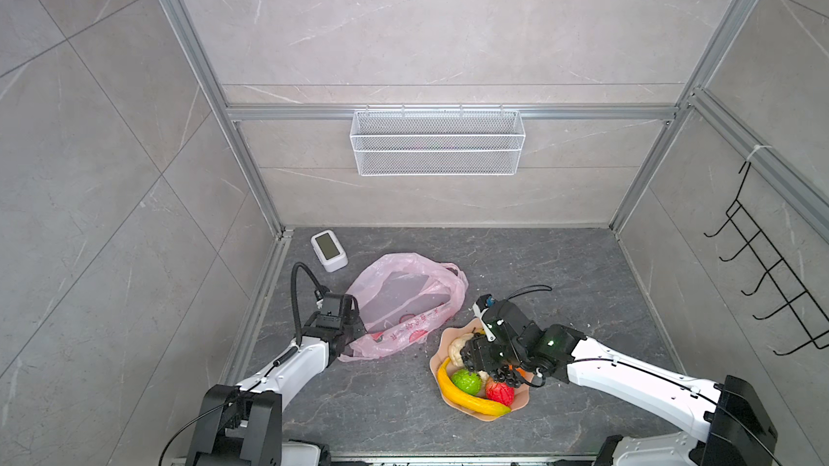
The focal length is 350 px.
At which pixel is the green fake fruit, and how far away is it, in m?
(470, 382), 0.807 m
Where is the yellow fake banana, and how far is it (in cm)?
(467, 399), 78.0 cm
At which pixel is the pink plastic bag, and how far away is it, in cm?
(402, 298), 104.5 cm
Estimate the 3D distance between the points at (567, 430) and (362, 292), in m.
0.59
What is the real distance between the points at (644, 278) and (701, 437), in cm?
79.1
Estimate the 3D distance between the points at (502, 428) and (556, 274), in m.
0.50
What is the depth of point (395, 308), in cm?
103.0
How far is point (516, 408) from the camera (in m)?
0.79
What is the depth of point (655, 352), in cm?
94.8
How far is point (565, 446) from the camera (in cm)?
80.1
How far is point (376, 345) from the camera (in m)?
0.88
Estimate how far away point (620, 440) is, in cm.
66.1
